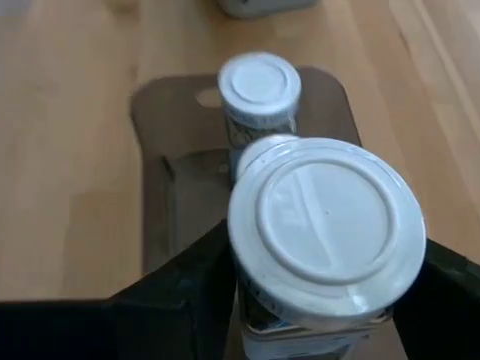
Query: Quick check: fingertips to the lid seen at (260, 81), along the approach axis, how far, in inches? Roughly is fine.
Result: 3
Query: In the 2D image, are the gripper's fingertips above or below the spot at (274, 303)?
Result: Above
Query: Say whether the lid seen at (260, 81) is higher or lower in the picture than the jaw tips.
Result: Higher
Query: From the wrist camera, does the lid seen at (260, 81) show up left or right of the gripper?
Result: left
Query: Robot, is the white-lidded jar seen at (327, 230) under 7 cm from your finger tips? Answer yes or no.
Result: Yes
